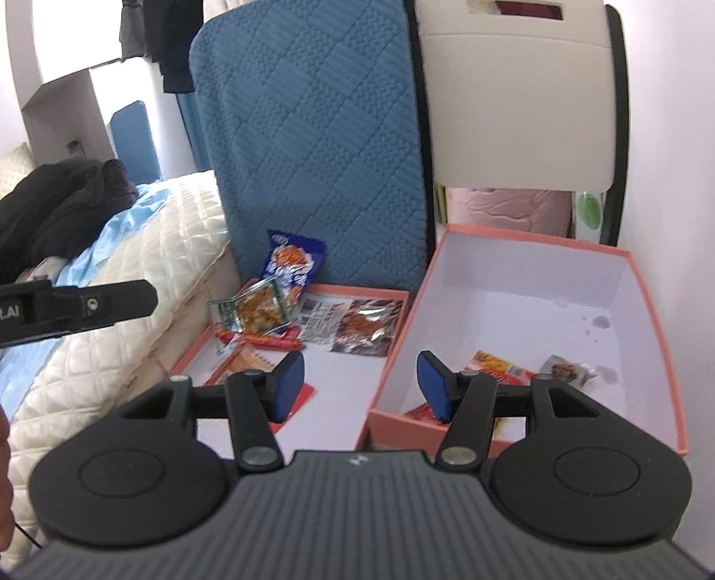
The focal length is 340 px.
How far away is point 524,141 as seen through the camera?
0.407 m

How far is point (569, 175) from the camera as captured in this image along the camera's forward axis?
1.348ft

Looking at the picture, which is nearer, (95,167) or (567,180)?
(567,180)

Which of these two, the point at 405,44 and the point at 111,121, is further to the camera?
the point at 111,121

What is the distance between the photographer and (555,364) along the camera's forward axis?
36.6 cm

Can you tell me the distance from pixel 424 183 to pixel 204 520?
48.4 centimetres

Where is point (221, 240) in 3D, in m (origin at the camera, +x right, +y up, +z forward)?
(-0.249, 0.089, 0.577)

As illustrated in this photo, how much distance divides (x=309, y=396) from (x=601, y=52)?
64.5 cm

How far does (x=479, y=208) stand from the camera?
105.5cm

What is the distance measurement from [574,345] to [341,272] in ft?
1.295

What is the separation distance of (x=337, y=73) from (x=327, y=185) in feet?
0.554

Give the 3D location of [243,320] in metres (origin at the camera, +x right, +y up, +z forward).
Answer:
(-0.194, -0.053, 0.554)

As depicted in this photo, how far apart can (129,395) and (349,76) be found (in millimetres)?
535

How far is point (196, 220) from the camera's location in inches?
23.86

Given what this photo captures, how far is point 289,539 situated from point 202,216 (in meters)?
0.672

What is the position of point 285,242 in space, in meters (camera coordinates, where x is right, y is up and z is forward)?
(-0.128, 0.085, 0.590)

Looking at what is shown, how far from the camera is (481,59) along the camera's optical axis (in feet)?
1.175

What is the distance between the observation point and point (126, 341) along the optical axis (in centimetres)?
39.6

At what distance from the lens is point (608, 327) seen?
417 millimetres

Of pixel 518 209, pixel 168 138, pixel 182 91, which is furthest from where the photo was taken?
pixel 168 138

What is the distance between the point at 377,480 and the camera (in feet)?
0.169

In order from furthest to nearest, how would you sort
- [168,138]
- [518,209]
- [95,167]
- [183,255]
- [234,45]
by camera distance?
[168,138]
[518,209]
[95,167]
[183,255]
[234,45]

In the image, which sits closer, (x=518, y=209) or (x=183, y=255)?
(x=183, y=255)
